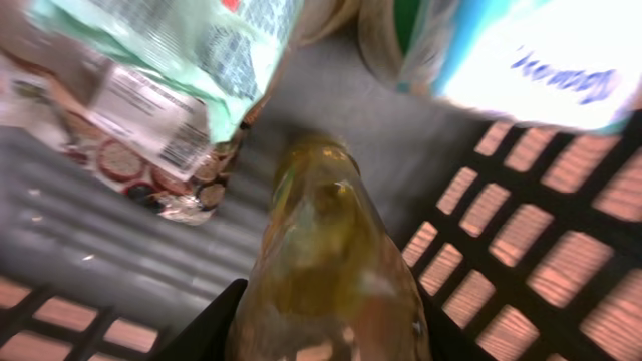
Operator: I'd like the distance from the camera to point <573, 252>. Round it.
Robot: 11 centimeters or so.
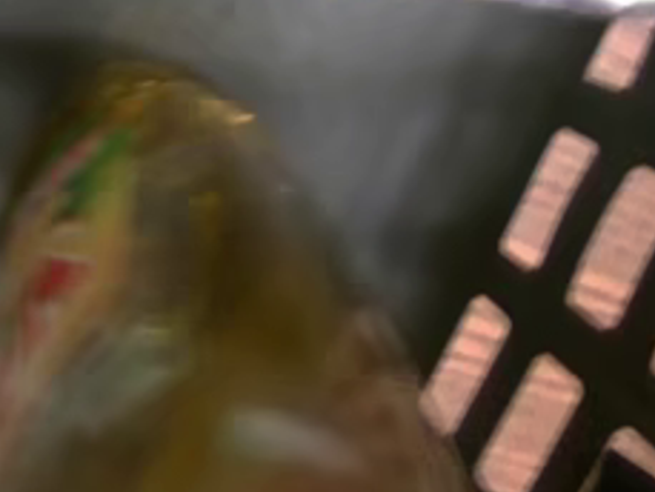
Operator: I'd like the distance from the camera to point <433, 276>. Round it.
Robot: 20 centimeters or so.
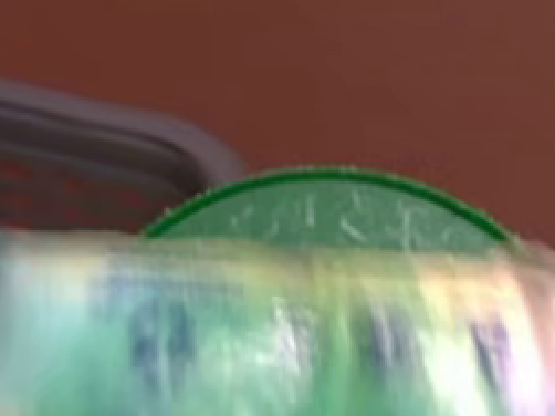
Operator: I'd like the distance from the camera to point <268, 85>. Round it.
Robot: 54 centimeters or so.
